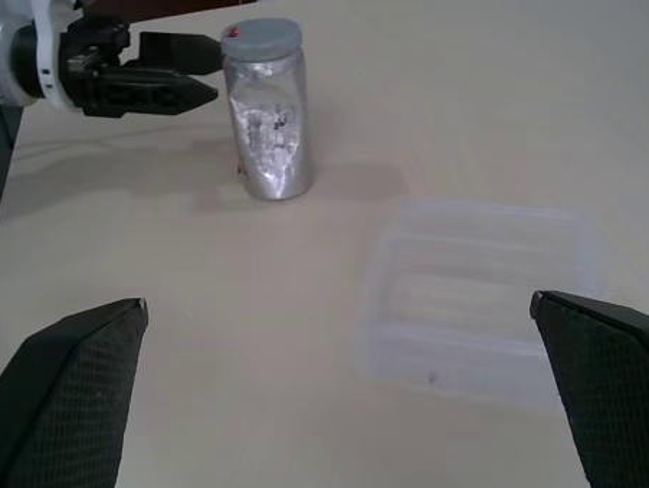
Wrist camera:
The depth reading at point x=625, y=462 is 0.076 meters.
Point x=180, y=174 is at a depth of 0.433 meters.
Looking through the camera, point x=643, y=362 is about 0.073 meters away.
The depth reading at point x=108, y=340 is 0.081 meters.
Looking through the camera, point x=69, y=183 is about 0.435 meters away.
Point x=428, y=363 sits 0.278 meters from the camera.
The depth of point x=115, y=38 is 0.369 meters.
